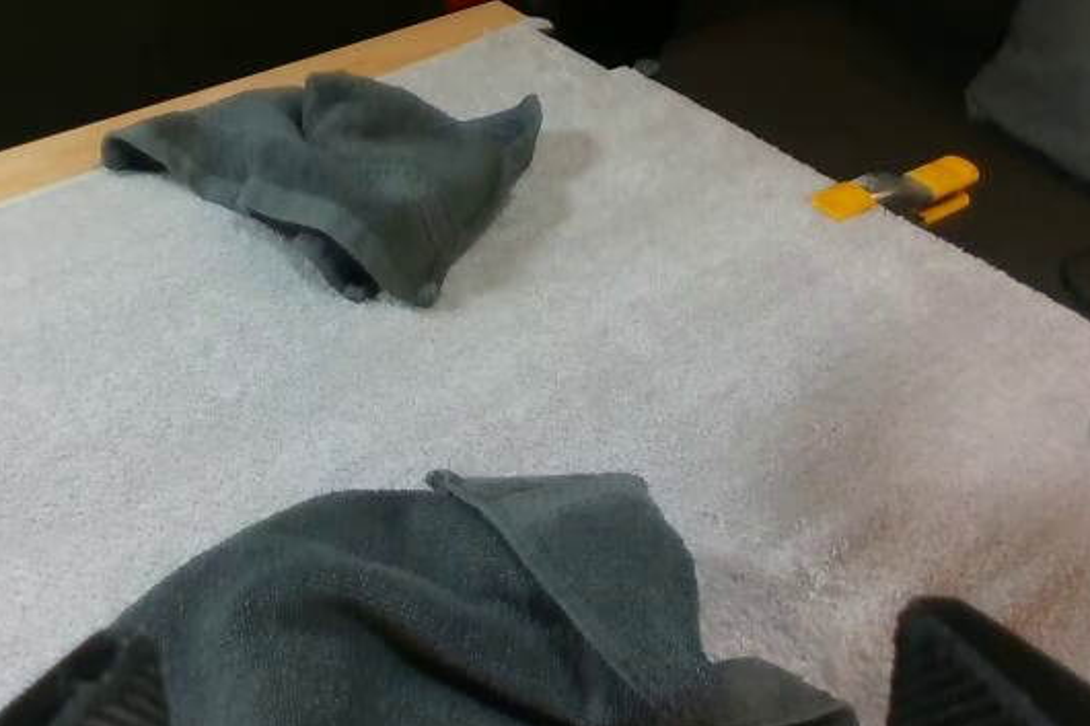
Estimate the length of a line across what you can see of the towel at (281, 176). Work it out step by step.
Real span: about 22.8 cm
Opposite edges: (104, 154), (498, 205)
Apparent span = sqrt((498 - 104)^2 + (205 - 154)^2) = 397 px
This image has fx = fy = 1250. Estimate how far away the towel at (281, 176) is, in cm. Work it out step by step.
Distance from the camera = focal length * real span / apparent span = 1250 * 22.8 / 397 = 71.8 cm
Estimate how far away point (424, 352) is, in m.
0.627
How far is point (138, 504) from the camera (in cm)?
53.7
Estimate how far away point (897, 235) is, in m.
0.742
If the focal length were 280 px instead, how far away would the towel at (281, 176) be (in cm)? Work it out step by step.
Distance from the camera = focal length * real span / apparent span = 280 * 22.8 / 397 = 16.1 cm
